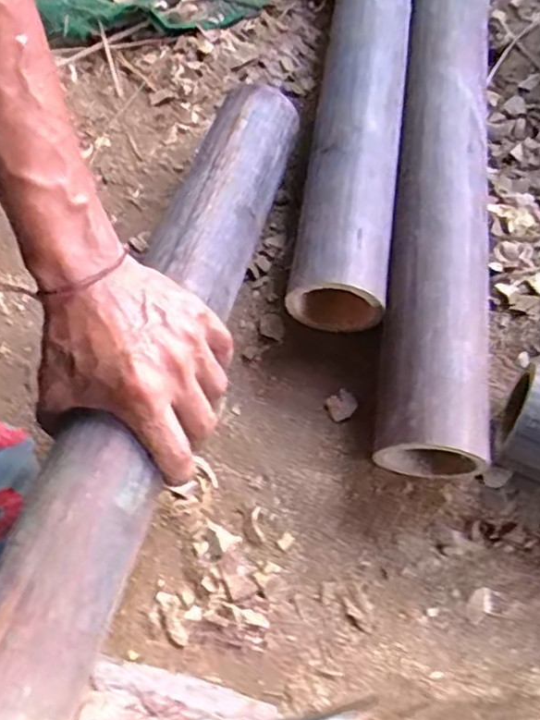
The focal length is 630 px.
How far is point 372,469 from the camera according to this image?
45.6 cm

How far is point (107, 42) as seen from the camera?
0.621 meters

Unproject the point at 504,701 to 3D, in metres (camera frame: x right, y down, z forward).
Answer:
(0.142, 0.206, 0.396)

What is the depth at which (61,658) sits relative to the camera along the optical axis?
1.030ft

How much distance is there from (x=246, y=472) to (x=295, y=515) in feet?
0.148

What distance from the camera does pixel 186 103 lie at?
0.599 m

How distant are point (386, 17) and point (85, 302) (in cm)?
38.9

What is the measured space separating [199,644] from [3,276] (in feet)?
1.073

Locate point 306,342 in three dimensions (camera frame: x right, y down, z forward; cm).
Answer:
(2.8, -1.4, 48.7)

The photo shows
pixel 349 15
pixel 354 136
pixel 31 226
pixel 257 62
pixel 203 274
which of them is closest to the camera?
pixel 31 226

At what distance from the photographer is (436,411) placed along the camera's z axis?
39.5 centimetres

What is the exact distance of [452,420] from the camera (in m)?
0.394

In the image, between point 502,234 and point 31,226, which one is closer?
point 31,226

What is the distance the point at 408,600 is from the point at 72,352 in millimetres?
264

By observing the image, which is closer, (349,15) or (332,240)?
(332,240)

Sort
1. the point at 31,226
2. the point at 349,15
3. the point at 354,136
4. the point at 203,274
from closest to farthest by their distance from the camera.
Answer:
the point at 31,226
the point at 203,274
the point at 354,136
the point at 349,15

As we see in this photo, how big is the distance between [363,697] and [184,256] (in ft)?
0.980

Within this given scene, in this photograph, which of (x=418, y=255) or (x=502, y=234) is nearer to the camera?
(x=418, y=255)

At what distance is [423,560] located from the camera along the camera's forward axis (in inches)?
16.93

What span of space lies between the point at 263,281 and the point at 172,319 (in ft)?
0.522

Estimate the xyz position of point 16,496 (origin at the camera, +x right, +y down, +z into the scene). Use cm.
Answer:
(-17.0, 9.1, 42.9)

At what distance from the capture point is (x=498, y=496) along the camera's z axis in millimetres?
446

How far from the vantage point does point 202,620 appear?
1.360 feet
